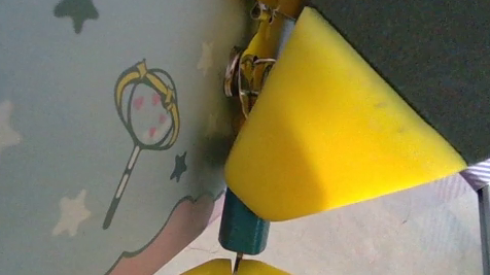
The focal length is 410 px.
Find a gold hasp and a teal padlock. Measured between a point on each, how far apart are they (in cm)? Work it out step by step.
Gold hasp: pixel (264, 26), depth: about 9.0 cm
Teal padlock: pixel (245, 231), depth: about 8.4 cm
Difference in the image plane: about 4.4 cm
Depth difference = 9.0 - 8.4 = 0.6 cm
Distance = sqrt(difference in the image plane^2 + depth difference^2) = sqrt(4.4^2 + 0.6^2) = 4.4 cm
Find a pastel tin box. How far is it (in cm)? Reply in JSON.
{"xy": [33, 88], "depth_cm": 4.7}
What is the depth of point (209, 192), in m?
0.093
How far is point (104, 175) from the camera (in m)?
0.061
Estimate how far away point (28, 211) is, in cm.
5.1
